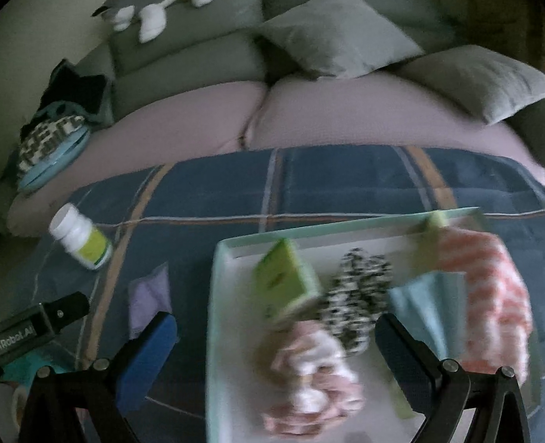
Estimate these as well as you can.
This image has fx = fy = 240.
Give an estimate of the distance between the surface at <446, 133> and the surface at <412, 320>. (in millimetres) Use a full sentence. A string stretched from the surface at <446, 133> to the surface at <412, 320> would measure 413 millimetres.
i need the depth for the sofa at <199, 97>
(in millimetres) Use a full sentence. The distance from the camera to the sofa at <199, 97> is 711 millimetres.
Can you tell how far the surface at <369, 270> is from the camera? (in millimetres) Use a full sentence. The z-distance from the camera to the surface at <369, 270> is 179 millimetres.
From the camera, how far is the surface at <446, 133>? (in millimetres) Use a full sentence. The distance between the lens and the surface at <446, 133> is 363 millimetres.
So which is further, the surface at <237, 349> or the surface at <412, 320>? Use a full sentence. In this photo, of the surface at <237, 349> and the surface at <412, 320>, the more distant one is the surface at <237, 349>.
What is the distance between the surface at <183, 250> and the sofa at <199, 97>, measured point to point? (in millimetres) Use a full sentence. The sofa at <199, 97> lies at a distance from the surface at <183, 250> of about 648 millimetres.
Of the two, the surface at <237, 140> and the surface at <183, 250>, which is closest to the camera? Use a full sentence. Looking at the surface at <237, 140> and the surface at <183, 250>, what sits nearer the lens is the surface at <183, 250>.
